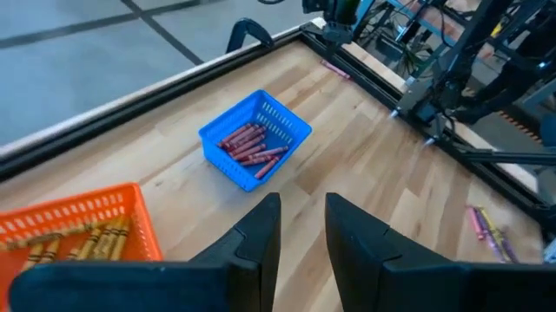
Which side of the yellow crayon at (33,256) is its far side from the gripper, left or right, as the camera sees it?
left
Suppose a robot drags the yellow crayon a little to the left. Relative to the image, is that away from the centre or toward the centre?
away from the centre
